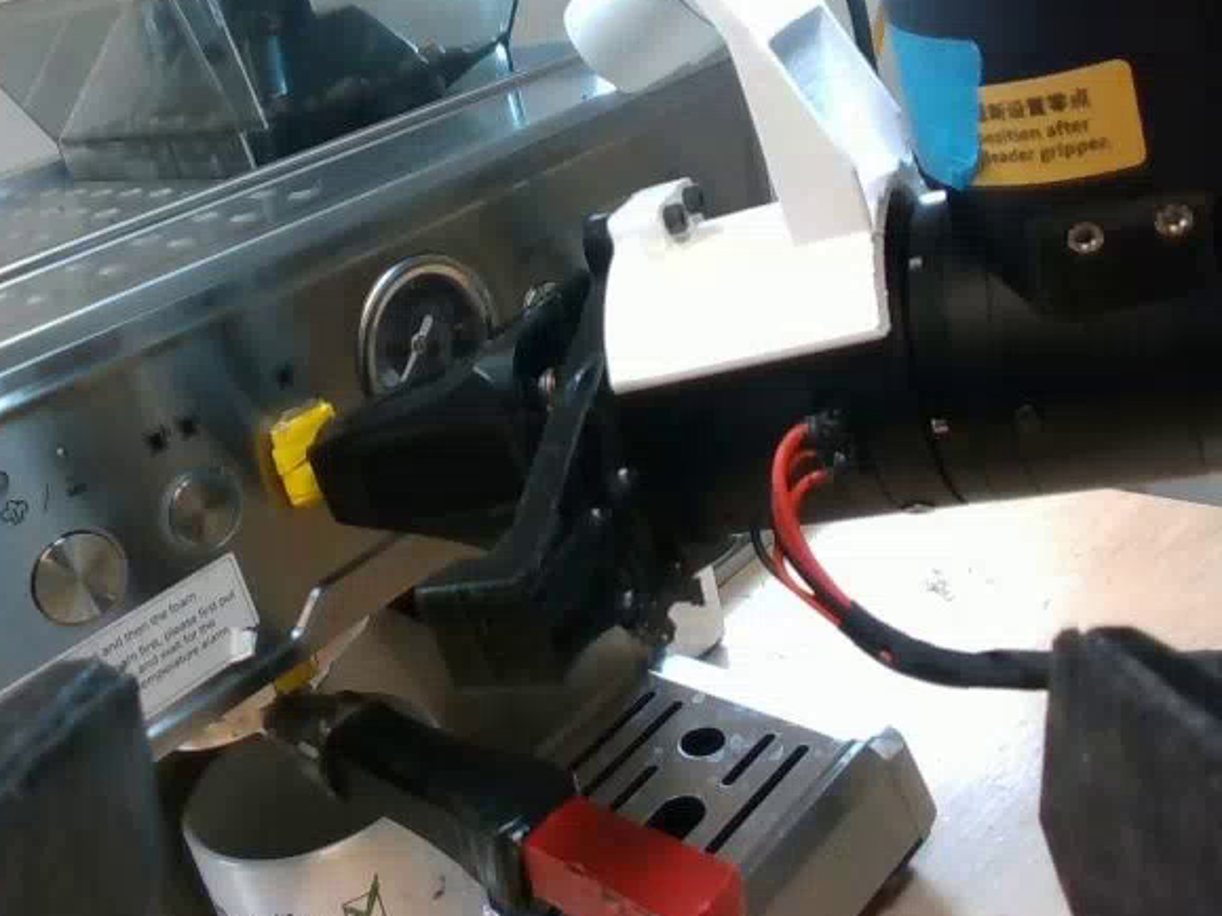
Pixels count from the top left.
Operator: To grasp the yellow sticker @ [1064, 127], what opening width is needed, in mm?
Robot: 19 mm
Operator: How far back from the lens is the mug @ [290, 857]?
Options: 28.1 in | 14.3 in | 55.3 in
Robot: 14.3 in
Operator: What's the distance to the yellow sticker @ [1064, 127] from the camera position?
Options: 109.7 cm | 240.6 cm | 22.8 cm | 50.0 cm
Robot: 22.8 cm
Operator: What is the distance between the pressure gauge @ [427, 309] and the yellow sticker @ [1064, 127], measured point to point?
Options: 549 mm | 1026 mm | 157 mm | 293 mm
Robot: 157 mm
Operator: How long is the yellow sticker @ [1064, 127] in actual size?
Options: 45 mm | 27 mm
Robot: 27 mm
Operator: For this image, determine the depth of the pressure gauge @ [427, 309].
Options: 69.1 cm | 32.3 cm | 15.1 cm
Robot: 32.3 cm
